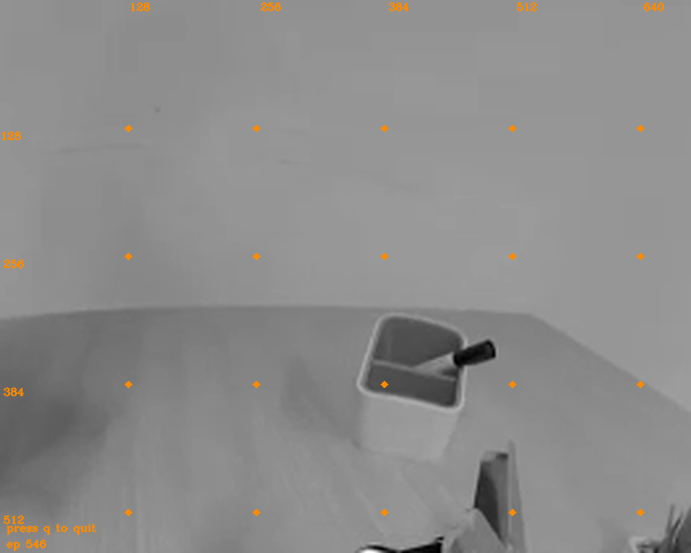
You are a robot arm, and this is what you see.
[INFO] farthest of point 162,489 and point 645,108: Point 645,108.
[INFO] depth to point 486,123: 81.2 cm.
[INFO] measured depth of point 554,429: 39.8 cm.
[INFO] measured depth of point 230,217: 82.2 cm.
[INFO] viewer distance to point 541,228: 87.7 cm.
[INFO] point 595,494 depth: 28.5 cm.
